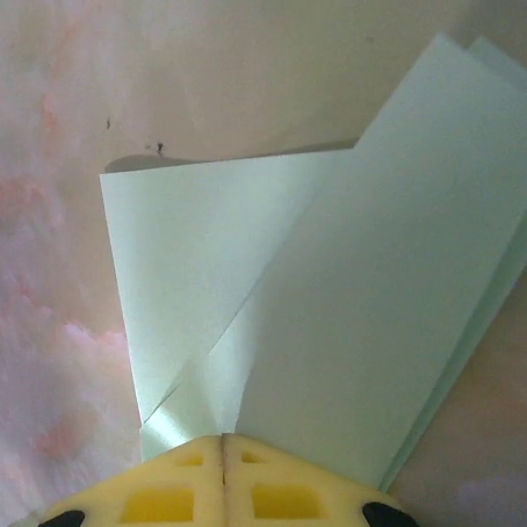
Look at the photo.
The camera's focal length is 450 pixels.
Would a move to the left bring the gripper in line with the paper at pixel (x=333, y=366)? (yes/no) No
